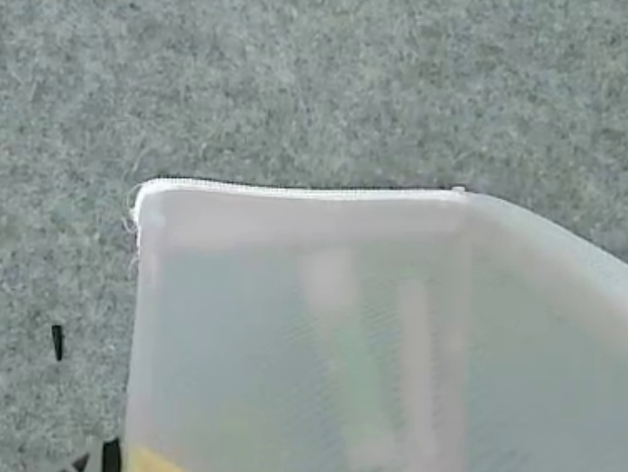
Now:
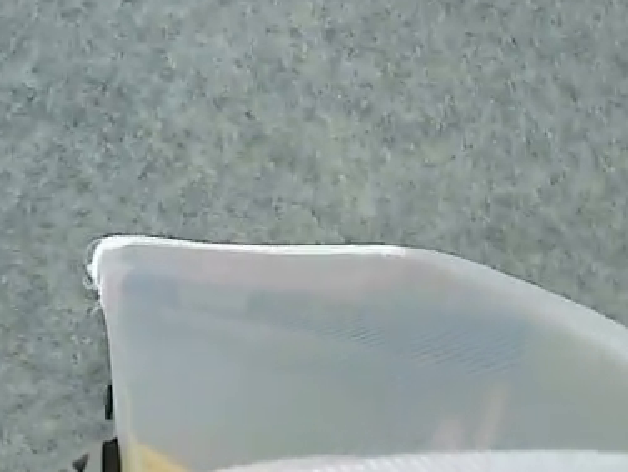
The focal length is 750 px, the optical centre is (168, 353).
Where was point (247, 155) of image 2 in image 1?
[142, 49]
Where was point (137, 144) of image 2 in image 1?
[22, 67]
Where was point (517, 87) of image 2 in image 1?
out of view
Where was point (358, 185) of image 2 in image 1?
[270, 53]
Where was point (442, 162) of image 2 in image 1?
[355, 6]
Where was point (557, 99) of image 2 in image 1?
out of view
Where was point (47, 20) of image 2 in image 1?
out of view
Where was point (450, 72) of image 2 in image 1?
out of view
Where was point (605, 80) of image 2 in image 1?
out of view
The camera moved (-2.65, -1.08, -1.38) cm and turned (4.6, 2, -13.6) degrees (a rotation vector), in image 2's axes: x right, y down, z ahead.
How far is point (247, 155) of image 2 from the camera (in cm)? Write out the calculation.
Same point in image 1: (142, 49)
Lens distortion: small
With the camera's turn undone = (142, 49) rotated by (-4.6, -2, 13.6) degrees = (180, 116)
Disparity in x = 180 - 247 = -67 px
Pixels from centre = 180 - 168 = 12 px
Depth = (focal length * move right - pixels from centre * move ahead) / disparity = (750 * (-2.65) - 12 * (-1.38)) / (-67) = (-1987.5 - (-16.56)) / (-67) = -1970.94 / (-67) = 29.4 cm
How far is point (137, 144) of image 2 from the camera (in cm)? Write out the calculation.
Same point in image 1: (22, 67)
Lens distortion: small
With the camera's turn undone = (22, 67) rotated by (-4.6, -2, 13.6) degrees = (62, 104)
Disparity in x = 62 - 137 = -75 px
Pixels from centre = 62 - 168 = -106 px
Depth = (focal length * move right - pixels from centre * move ahead) / disparity = (750 * (-2.65) - (-106) * (-1.38)) / (-75) = (-1987.5 - 146.28) / (-75) = -2133.78 / (-75) = 28.5 cm
